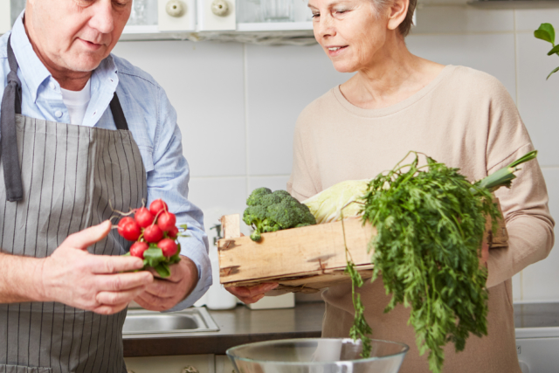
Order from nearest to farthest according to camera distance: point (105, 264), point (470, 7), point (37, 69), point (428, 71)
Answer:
1. point (105, 264)
2. point (37, 69)
3. point (428, 71)
4. point (470, 7)

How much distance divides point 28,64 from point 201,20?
758 mm

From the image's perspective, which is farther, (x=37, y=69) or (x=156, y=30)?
(x=156, y=30)

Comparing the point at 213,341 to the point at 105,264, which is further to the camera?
the point at 213,341

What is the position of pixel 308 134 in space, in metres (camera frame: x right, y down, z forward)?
(0.06, -0.11, 1.60)

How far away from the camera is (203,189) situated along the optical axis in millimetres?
2331

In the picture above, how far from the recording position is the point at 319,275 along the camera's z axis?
1.05m

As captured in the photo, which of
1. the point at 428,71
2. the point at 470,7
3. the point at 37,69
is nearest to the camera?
the point at 37,69

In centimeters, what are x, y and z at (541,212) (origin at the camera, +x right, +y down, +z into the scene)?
(48, 5, 137)

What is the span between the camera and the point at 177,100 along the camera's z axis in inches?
91.2

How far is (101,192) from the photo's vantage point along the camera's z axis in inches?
52.6

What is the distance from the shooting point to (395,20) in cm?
151

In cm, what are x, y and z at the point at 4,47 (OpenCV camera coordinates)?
(-51, -26, 134)

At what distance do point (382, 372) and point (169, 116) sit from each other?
74 cm

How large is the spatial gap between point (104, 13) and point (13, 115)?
0.24 m

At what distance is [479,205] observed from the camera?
37.5 inches

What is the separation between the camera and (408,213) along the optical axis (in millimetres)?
895

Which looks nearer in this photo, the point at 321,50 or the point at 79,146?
the point at 79,146

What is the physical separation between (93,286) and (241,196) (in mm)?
1359

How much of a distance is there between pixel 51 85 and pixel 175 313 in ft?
3.48

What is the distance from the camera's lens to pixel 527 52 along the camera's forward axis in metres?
2.41

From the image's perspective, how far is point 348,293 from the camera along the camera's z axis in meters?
1.41

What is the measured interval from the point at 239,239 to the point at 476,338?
0.60 metres
